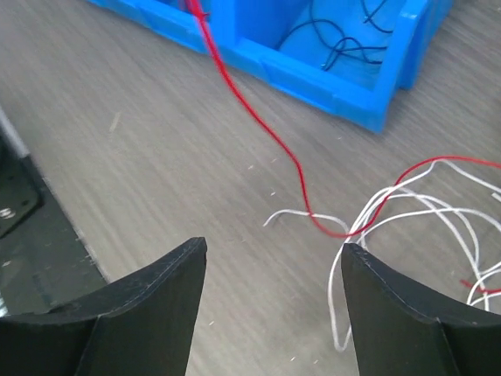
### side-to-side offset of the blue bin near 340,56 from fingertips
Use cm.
Right 6.1 cm

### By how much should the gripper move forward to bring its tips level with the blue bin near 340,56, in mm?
~238 mm

